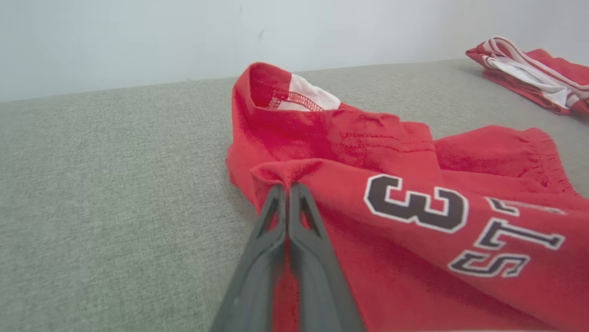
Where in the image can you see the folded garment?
(548, 79)

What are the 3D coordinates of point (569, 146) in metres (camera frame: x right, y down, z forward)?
(0.282, -0.021, 0.296)

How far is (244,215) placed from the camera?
168 mm

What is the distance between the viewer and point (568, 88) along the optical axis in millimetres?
354

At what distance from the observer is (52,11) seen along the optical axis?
0.360 m

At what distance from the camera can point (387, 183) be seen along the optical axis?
0.111 meters

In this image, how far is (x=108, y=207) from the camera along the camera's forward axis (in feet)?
0.530

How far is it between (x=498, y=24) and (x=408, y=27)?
29.2 cm

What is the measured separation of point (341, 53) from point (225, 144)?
1.463 feet

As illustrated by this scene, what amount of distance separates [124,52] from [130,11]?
0.186ft

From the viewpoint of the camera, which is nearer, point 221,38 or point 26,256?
point 26,256

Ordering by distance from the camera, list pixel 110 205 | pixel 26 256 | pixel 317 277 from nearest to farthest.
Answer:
pixel 317 277, pixel 26 256, pixel 110 205

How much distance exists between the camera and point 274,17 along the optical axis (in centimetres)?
49.4

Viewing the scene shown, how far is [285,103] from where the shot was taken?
185mm

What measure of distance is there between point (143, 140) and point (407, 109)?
0.816ft

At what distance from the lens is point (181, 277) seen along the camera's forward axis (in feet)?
0.447

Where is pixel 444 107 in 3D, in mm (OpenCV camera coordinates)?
(162, -63, 321)
